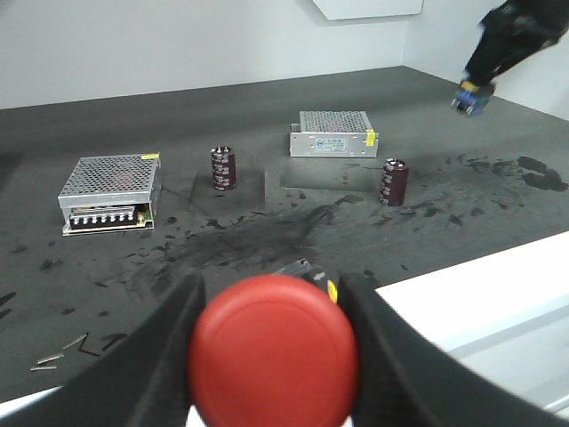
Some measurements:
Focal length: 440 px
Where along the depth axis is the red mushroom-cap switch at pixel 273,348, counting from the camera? About 3.7 in.
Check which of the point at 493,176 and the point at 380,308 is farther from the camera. The point at 493,176.
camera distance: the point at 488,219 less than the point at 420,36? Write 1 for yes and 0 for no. 1
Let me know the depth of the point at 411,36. About 44.7 in.
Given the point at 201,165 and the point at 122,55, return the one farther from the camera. The point at 122,55.
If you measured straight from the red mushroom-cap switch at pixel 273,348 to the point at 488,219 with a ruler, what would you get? About 19.0 in.
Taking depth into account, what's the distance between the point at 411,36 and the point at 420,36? About 1.4 in.
